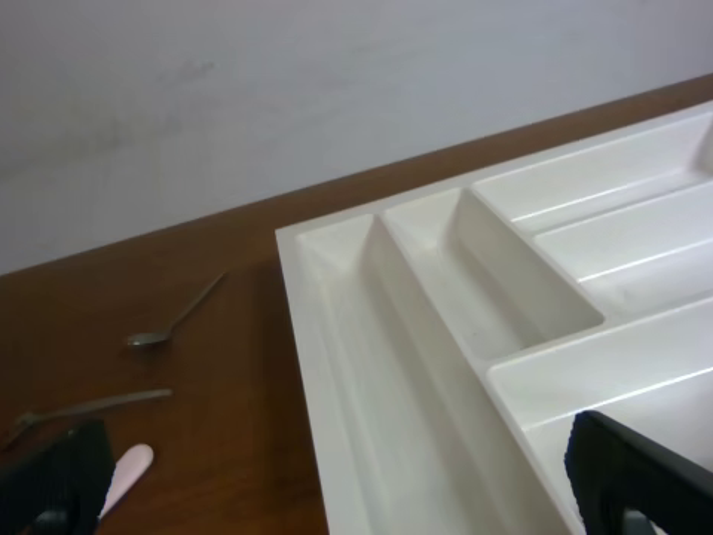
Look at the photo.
Suppose the metal spoon near (144, 339) stays put and the gripper edges right from the camera's view. Does the gap between them shrink? Answer in JSON. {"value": "no"}
Would a gripper entering from the right border of the photo reach the metal spoon near (144, 339) sooner than one entering from the left border? Answer in JSON. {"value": "no"}
